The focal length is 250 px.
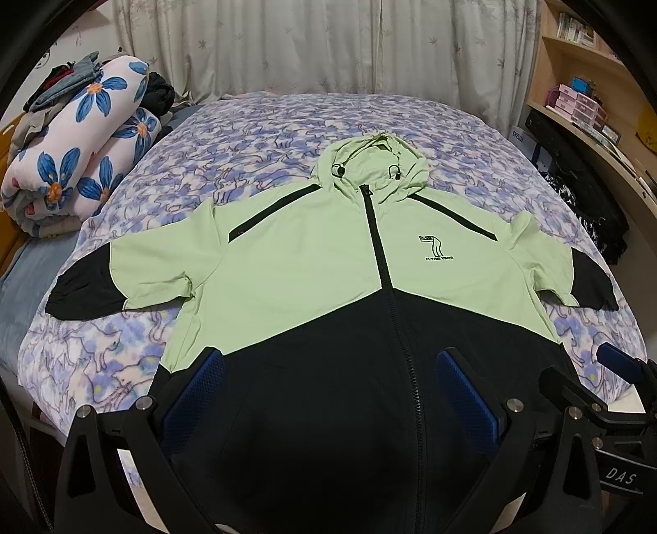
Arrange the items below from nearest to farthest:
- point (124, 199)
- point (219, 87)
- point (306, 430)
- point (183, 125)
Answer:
1. point (306, 430)
2. point (124, 199)
3. point (183, 125)
4. point (219, 87)

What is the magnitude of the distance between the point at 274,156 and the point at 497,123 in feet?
4.121

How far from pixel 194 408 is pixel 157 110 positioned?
127.8cm

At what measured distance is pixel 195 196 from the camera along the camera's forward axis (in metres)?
0.498

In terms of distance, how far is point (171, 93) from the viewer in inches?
30.64

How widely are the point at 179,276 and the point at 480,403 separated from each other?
35.9cm

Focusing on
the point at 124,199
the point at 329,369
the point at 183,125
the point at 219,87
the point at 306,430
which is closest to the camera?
the point at 306,430

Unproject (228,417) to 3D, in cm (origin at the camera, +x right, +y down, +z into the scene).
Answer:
(-9.9, 13.9, 21.2)

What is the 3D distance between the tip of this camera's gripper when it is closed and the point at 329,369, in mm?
137

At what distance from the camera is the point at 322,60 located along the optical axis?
3.205 ft

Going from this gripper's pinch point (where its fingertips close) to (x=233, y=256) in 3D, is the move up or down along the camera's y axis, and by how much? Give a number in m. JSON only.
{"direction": "up", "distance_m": 0.068}

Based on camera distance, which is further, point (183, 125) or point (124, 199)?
point (183, 125)

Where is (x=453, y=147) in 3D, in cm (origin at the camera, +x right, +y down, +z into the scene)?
(40.6, -42.0, 65.9)

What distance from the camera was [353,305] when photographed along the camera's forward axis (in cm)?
31.4

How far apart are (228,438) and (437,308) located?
289mm

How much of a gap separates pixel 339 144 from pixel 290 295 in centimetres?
42.4

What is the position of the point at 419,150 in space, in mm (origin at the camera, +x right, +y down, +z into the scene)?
(265, -365, 622)

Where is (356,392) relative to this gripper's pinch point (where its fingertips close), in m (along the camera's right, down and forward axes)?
(0.030, 0.079, 0.103)

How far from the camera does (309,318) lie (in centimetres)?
30.2

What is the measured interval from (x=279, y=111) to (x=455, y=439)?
1.070 metres

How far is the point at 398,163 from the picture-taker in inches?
21.57

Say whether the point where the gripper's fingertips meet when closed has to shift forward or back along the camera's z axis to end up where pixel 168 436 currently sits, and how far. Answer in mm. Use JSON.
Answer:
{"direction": "back", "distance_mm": 73}

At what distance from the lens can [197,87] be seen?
979 millimetres

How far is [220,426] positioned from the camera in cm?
20.5

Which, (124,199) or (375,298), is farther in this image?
(124,199)

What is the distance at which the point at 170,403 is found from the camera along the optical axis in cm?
6.6

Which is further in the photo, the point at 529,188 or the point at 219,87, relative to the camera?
the point at 219,87
